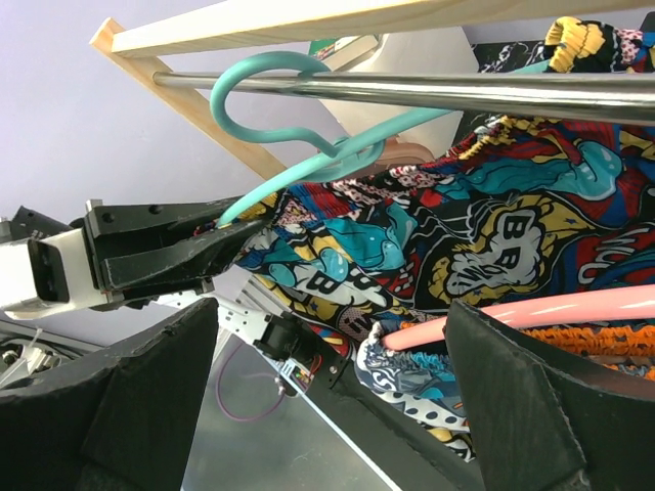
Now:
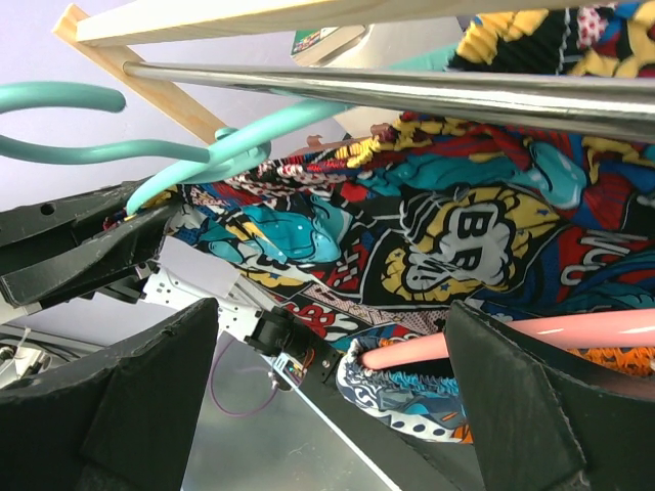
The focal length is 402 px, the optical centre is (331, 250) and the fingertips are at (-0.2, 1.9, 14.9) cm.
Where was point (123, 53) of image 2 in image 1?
[153, 64]
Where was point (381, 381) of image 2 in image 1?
[402, 361]
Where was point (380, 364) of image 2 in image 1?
[401, 345]
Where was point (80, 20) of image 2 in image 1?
[116, 33]
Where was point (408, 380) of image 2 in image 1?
[429, 359]
